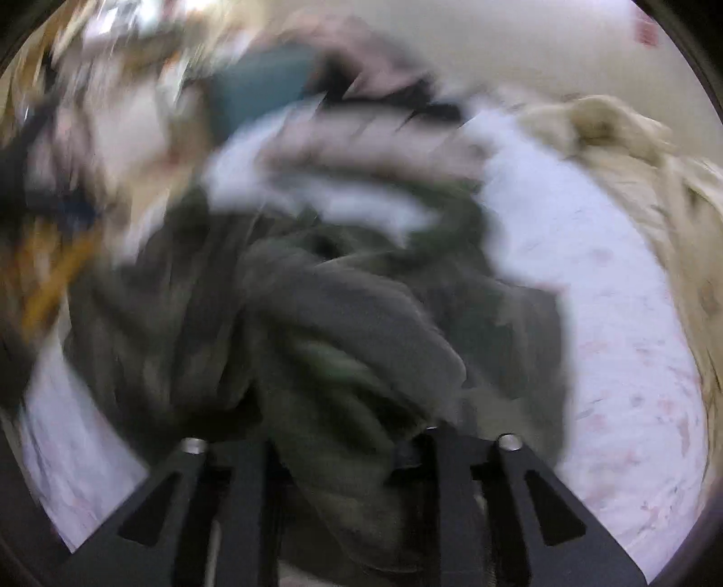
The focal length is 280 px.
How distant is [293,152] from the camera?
401mm

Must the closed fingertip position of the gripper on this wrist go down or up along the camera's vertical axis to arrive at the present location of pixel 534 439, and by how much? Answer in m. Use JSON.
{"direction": "down", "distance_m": 0.075}

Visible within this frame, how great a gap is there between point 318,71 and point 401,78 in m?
0.26

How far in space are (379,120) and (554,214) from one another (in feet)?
1.10

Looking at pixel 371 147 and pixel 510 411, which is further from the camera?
pixel 371 147

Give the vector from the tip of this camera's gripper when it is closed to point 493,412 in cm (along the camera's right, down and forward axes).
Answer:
(10.8, 4.9, 5.2)

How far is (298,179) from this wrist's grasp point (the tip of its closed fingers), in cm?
34.4

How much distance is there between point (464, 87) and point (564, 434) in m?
1.57

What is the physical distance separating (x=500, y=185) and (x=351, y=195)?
262mm

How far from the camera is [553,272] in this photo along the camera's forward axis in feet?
0.95

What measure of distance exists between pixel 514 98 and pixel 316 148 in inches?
42.74

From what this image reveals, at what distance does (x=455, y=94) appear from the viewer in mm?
938

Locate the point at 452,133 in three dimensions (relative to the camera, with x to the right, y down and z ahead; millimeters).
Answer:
(164, -272, 371)

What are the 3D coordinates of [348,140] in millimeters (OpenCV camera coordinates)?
(-5, -254, 388)

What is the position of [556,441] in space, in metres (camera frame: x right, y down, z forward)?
(0.175, 0.120, 0.166)

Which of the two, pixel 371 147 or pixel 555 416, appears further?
pixel 371 147

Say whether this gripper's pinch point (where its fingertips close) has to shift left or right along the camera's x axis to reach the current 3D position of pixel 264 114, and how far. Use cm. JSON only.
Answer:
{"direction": "left", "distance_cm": 19.2}

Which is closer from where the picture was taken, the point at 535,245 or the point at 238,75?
the point at 535,245

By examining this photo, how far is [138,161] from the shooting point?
63.76 inches

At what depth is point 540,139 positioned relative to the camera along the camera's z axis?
60.6cm

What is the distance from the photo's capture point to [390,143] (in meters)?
0.37

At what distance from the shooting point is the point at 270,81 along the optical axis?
0.46 metres

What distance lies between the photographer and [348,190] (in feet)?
1.22

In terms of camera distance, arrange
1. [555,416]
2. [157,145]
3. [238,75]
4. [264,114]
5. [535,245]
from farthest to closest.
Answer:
1. [157,145]
2. [264,114]
3. [238,75]
4. [535,245]
5. [555,416]

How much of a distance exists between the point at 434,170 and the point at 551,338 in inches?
10.68

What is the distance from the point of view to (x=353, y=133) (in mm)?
392

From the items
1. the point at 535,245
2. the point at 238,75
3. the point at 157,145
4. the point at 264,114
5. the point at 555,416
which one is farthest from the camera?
the point at 157,145
